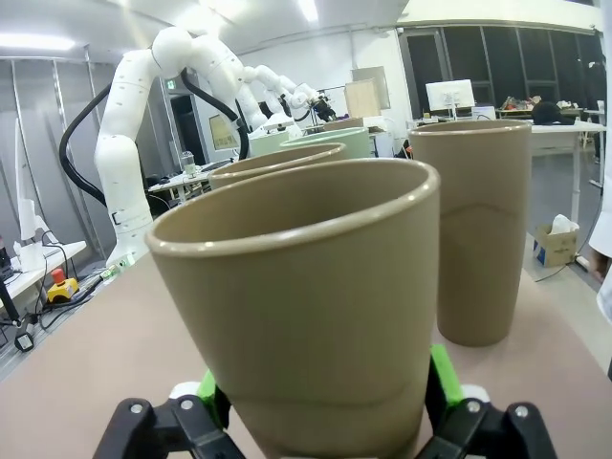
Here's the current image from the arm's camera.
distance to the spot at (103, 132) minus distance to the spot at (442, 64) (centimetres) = -427.7
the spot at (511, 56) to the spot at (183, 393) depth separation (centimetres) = 459.4
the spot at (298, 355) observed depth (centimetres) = 6.6
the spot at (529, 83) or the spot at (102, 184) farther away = spot at (529, 83)
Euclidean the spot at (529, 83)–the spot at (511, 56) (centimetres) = 58.9
